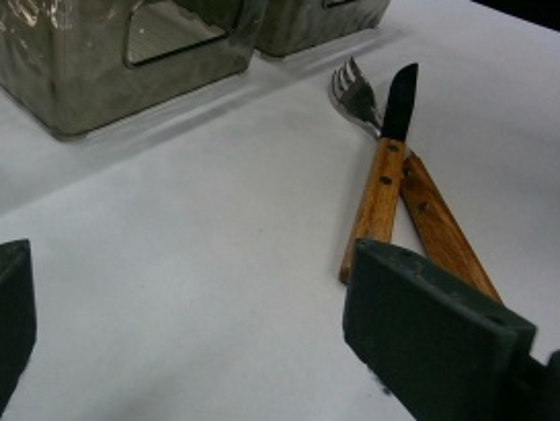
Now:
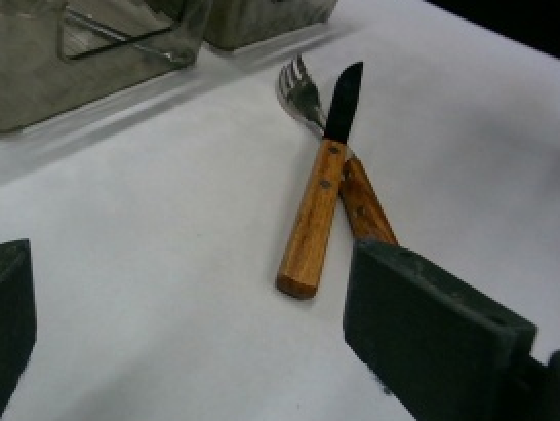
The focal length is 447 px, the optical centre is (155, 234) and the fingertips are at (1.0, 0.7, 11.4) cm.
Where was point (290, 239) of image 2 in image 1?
[352, 233]
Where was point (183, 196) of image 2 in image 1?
[243, 194]
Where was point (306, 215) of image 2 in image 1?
[368, 211]
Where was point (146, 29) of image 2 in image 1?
[200, 40]
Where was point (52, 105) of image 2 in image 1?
[114, 111]
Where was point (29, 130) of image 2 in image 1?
[93, 134]
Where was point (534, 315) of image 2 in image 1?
out of view
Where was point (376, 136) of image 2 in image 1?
[434, 136]
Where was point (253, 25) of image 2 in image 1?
[303, 32]
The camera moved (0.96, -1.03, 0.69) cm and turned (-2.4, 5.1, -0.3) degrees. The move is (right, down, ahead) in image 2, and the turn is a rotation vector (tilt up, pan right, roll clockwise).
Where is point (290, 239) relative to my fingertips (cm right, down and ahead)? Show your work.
Same point in image 1: (352, 233)
Lens distortion: small
Corrected for the turn = (352, 233) rotated by (2.4, -5.1, 0.3) degrees = (306, 216)
Shift in y = 216 - 239 = -23 px
Pixels from centre = 216 - 234 = -18 px
Depth = (focal length * move down - pixels from centre * move ahead) / shift = (447 * (-1.03) - (-18) * 0.69) / (-23) = (-460.41 - (-12.42)) / (-23) = -447.99 / (-23) = 19.5 cm
Right of the camera = (x - centre x) * depth / focal length = (290 - 155) * 19.5 / 447 = 5.9 cm
Down from the camera = (y - centre y) * depth / focal length = (239 - 234) * 19.5 / 447 = 0.2 cm
Offset = (right, down, depth) - fingertips = (5.9, 0.2, 19.5) - (1.0, 0.7, 11.4) = (4.9, -0.5, 8.1) cm
Is that point where the fingertips would close? no
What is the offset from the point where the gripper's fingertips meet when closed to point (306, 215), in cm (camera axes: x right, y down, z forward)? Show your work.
Same point in image 1: (368, 211)
Lens distortion: small
Corrected for the turn = (368, 211) rotated by (2.4, -5.1, 0.3) degrees = (322, 194)
Shift in y = 194 - 215 = -21 px
Pixels from centre = 194 - 234 = -40 px
Depth = (focal length * move down - pixels from centre * move ahead) / shift = (447 * (-1.03) - (-40) * 0.69) / (-21) = (-460.41 - (-27.6)) / (-21) = -432.81 / (-21) = 20.6 cm
Right of the camera = (x - centre x) * depth / focal length = (306 - 155) * 20.6 / 447 = 7.0 cm
Down from the camera = (y - centre y) * depth / focal length = (215 - 234) * 20.6 / 447 = -0.9 cm
Offset = (right, down, depth) - fingertips = (7.0, -0.9, 20.6) - (1.0, 0.7, 11.4) = (6.0, -1.6, 9.2) cm
Is that point where the fingertips would close? no
